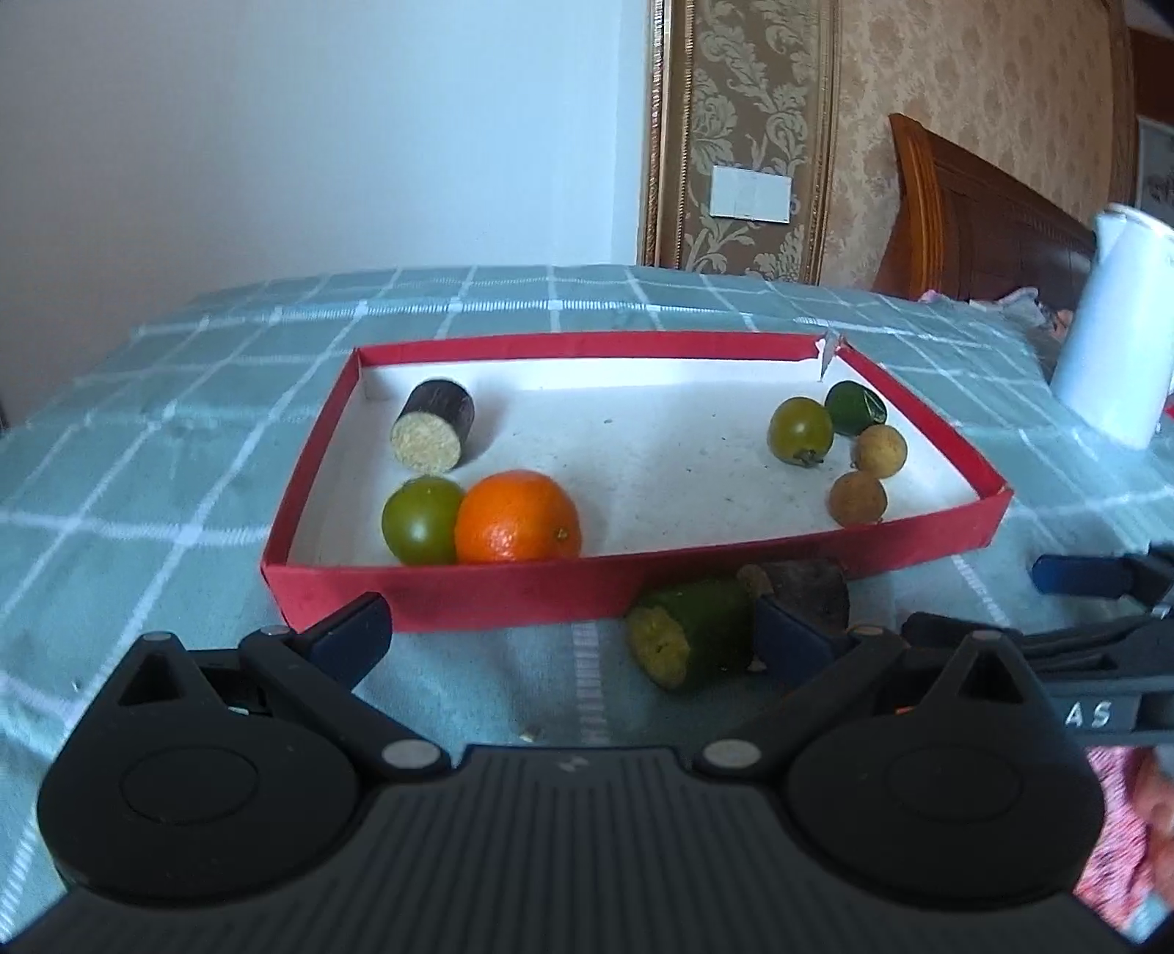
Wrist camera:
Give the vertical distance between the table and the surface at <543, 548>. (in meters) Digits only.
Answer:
0.032
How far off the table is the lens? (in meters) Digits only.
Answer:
0.145
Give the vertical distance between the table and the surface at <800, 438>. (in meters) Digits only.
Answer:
0.020
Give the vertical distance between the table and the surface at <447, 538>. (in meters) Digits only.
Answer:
0.026
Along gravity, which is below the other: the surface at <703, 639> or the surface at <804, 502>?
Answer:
surface at <804, 502>
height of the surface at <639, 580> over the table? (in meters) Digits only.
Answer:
0.023
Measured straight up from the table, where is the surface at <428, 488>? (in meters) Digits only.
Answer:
0.035
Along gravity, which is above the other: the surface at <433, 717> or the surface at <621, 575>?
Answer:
surface at <621, 575>
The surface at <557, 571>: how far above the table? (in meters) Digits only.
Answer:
0.031
